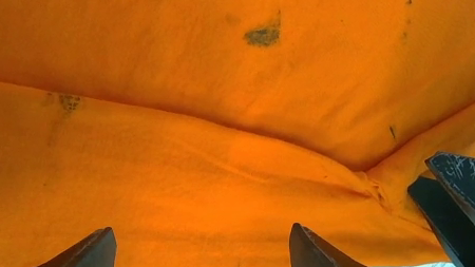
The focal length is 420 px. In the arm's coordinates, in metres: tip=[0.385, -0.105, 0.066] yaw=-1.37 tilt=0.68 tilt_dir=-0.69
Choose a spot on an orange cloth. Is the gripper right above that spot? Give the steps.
Orange cloth: at (269, 80)
Going straight down, the gripper lands at: (139, 180)
Gap right in the image ≈ 0.074 m
Gap up in the image ≈ 0.036 m
Image right, in the arm's axes = (cos(yaw), sin(yaw)) = (cos(-1.37), sin(-1.37)) = (0.199, -0.980)
Image up, in the arm's axes = (-sin(yaw), cos(yaw)) = (0.980, 0.199)
Move = gap right · image right + gap up · image up = 0.074 · (0.199, -0.980) + 0.036 · (0.980, 0.199) = (0.050, -0.065) m
Target = tip + move = (0.385, -0.105) + (0.050, -0.065) = (0.435, -0.170) m
Length of the move = √(0.050² + (-0.065)²) = 0.082 m
Lined up (within 0.02 m)? 0.082 ≥ 0.02, so no
